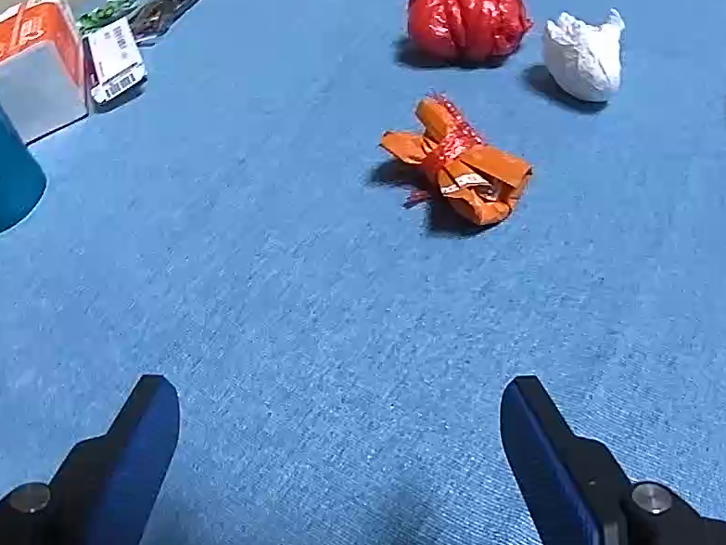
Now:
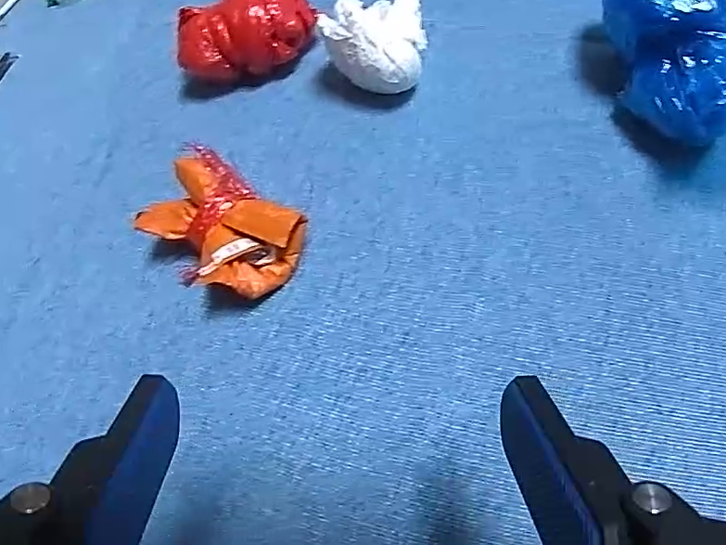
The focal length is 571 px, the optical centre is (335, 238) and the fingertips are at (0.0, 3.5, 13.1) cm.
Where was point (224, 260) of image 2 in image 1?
[466, 185]
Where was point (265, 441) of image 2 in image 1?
[479, 340]
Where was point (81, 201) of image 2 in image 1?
[295, 121]
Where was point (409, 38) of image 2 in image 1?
[614, 60]
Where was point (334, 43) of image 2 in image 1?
[557, 47]
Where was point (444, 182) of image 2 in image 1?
[632, 175]
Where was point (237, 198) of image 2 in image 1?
[473, 143]
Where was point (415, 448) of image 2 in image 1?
[607, 364]
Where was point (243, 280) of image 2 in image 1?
[476, 206]
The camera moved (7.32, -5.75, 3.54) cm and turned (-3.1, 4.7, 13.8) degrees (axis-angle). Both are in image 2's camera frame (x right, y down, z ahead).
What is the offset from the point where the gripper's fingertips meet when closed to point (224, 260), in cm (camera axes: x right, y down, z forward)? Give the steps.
In image 1: (466, 185)
Lens distortion: small
Corrected for the turn = (466, 185) rotated by (3.1, -4.7, -13.8) degrees = (399, 131)
Parallax in x = 399 - 224 = 175 px
Pixels from centre = 399 - 335 = 64 px
Depth = (focal length * move right - pixels from centre * move ahead) / parallax = (571 * 7.32 - 64 * 3.54) / 175 = (4179.72 - 226.56) / 175 = 3953.16 / 175 = 22.6 cm
Right of the camera = (x - centre x) * depth / focal length = (224 - 335) * 22.6 / 571 = -4.4 cm
Down from the camera = (y - centre y) * depth / focal length = (260 - 238) * 22.6 / 571 = 0.9 cm
Offset = (right, down, depth) - fingertips = (-4.4, 0.9, 22.6) - (0.0, 3.5, 13.1) = (-4.4, -2.6, 9.5) cm
If I closed now, would that point be between the fingertips? no
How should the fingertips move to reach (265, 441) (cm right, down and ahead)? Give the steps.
In image 1: (479, 340)
Lens distortion: small
Corrected for the turn = (479, 340) rotated by (3.1, -4.7, -13.8) degrees = (446, 276)
Parallax in x = 446 - 265 = 181 px
Pixels from centre = 446 - 335 = 111 px
Depth = (focal length * move right - pixels from centre * move ahead) / parallax = (571 * 7.32 - 111 * 3.54) / 181 = (4179.72 - 392.94) / 181 = 3786.78 / 181 = 20.9 cm
Right of the camera ≈ -2.7 cm
Down from the camera ≈ 7.8 cm
Offset = (right, down, depth) - fingertips = (-2.7, 7.8, 20.9) - (0.0, 3.5, 13.1) = (-2.7, 4.3, 7.8) cm
If I closed now, would that point be between the fingertips? no
